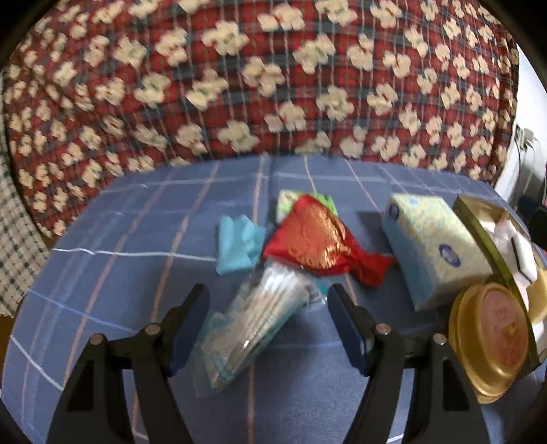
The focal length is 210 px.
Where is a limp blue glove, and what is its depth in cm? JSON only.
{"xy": [238, 244], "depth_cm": 20.0}
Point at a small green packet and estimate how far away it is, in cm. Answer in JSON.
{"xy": [291, 202], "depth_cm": 23.2}
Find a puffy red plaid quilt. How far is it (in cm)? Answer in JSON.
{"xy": [274, 85], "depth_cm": 30.0}
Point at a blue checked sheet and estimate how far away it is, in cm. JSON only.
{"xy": [137, 219], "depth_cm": 26.9}
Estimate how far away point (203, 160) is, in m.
0.409
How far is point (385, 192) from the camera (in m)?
0.314
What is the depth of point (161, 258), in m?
0.208
